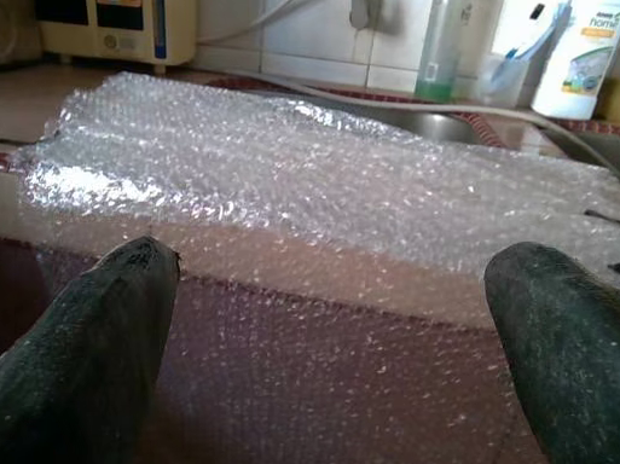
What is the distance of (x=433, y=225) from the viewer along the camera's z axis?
0.34 meters

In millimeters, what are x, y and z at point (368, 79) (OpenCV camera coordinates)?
(101, -273, 871)

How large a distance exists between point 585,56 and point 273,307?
2.135 feet

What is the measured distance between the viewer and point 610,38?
2.375 ft

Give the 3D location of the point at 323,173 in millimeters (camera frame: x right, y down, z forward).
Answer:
(9, -45, 373)

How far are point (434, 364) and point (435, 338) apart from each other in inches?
1.10

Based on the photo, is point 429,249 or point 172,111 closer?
point 429,249

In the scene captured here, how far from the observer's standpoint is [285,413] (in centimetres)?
46.3

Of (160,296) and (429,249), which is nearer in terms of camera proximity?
(160,296)

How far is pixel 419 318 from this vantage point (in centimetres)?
35.8

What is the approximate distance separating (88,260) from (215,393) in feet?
0.60

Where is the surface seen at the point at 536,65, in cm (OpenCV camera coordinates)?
(35.7, -26.4, 78.5)

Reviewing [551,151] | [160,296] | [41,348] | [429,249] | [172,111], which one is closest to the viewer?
[41,348]

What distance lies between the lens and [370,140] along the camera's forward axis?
1.356ft

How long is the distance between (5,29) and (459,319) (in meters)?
0.70

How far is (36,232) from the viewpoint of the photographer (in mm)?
383

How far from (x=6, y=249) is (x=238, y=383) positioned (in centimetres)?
26.2

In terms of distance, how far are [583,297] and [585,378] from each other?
0.01 meters

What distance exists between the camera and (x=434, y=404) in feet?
1.34

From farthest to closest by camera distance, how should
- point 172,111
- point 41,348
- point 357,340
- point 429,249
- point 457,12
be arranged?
point 457,12 > point 172,111 > point 357,340 > point 429,249 > point 41,348

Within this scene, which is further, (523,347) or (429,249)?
(429,249)

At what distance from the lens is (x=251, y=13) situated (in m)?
0.84

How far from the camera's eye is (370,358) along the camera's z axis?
1.287 ft
